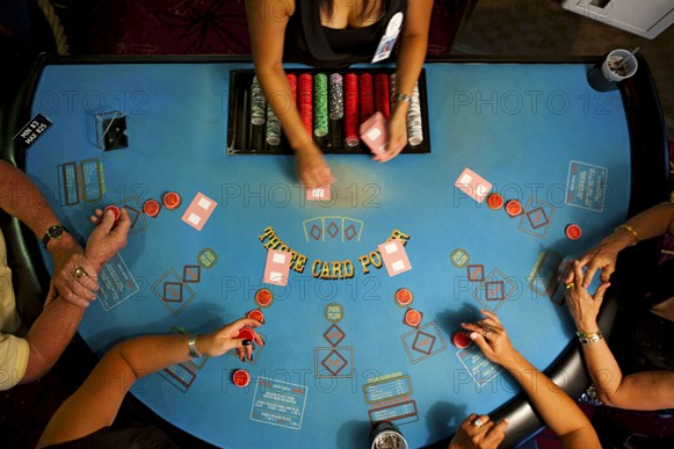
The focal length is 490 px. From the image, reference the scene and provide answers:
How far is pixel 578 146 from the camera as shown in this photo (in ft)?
6.40

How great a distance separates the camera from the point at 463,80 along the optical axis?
2000 millimetres

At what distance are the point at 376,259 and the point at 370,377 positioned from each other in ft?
1.40

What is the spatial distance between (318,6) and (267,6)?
195 mm

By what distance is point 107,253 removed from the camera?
1.80m

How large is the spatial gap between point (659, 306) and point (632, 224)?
0.32 metres

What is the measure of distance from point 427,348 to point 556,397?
0.47m

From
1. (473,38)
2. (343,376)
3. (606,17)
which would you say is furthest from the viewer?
(473,38)

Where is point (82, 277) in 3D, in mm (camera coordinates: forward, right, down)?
(1739, -901, 189)

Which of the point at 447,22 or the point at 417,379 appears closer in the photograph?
the point at 417,379

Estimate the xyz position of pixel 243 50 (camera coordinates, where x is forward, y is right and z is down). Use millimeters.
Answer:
(3090, -590, -1092)

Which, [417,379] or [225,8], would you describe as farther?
[225,8]

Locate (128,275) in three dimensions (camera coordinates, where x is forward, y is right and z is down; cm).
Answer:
(184, -78, 19)

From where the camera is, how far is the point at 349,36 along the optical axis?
5.85 feet

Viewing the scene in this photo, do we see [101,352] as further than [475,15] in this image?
No

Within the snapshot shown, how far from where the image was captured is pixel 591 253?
1.81 metres

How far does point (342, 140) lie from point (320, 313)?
0.67 meters

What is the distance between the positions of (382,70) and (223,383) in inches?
53.3

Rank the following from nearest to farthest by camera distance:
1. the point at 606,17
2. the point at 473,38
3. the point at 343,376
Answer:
1. the point at 343,376
2. the point at 606,17
3. the point at 473,38

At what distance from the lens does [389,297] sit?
1810mm

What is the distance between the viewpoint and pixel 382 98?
6.42 ft

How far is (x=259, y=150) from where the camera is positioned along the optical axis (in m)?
1.90

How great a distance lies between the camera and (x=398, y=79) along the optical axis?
1887 millimetres
